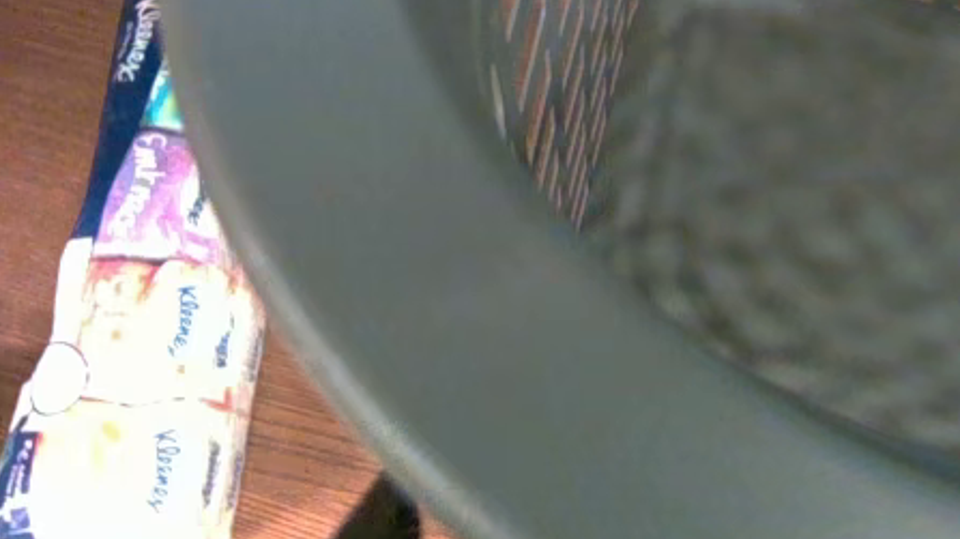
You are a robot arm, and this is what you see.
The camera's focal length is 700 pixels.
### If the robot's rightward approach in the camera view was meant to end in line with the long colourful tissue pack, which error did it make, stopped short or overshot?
Overshot

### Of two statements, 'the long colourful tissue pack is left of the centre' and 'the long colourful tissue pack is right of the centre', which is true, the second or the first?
The first

